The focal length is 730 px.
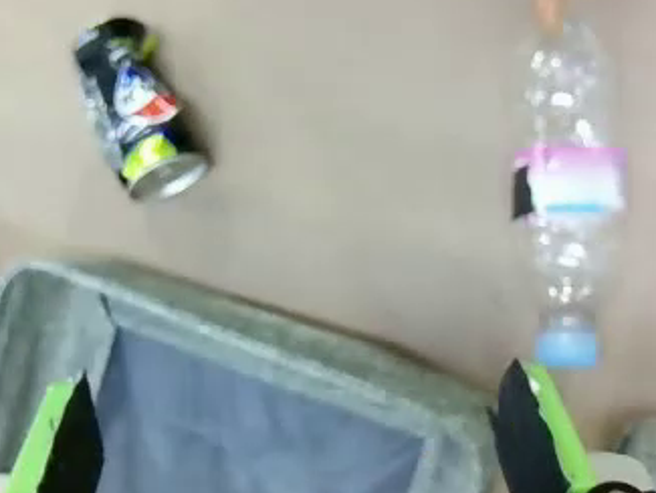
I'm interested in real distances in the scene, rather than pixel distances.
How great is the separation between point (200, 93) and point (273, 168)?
76mm

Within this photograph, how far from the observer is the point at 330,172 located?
0.444m

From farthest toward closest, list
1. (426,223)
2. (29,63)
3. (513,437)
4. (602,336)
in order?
(29,63)
(426,223)
(602,336)
(513,437)

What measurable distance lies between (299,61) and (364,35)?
4.5cm

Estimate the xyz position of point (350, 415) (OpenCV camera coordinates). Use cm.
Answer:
(1.4, 9.8, 42.6)

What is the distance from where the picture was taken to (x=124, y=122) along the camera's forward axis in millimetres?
428

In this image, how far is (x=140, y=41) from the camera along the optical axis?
0.455 meters

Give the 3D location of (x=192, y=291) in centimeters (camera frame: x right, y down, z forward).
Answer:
(-8.3, 2.8, 45.3)

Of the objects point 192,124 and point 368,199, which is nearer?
point 368,199

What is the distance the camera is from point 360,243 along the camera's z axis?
434 mm

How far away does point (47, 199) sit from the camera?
529 millimetres

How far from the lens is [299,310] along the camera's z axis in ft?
1.460

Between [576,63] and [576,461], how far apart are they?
0.315 meters

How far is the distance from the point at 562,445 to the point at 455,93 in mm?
318

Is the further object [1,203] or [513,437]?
[1,203]

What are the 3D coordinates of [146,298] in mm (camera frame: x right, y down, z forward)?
(-100, 29, 403)

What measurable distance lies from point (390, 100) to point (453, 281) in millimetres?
112

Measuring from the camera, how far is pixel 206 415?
46.2 cm

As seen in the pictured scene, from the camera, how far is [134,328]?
18.71 inches

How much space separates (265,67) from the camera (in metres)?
0.463

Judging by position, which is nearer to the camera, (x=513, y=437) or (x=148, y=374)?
(x=513, y=437)

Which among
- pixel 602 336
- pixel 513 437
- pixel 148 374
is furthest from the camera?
pixel 148 374

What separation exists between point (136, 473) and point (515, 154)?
1.051 ft
